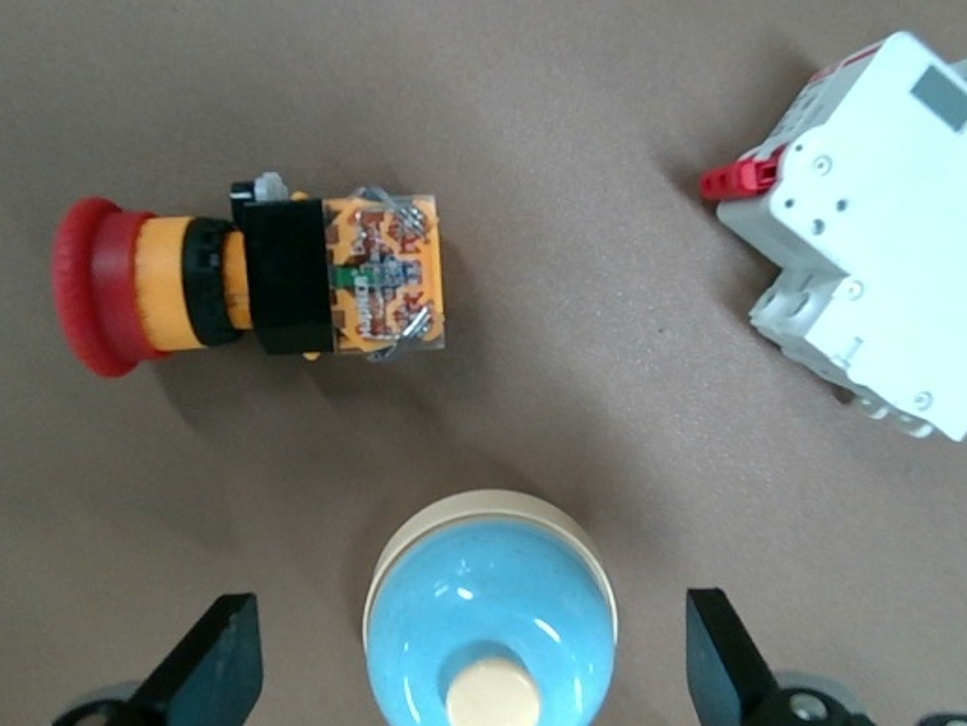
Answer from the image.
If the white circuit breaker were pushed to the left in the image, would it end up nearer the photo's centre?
yes

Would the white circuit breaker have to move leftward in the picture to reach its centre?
yes

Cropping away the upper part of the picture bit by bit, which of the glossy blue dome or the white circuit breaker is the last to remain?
the glossy blue dome

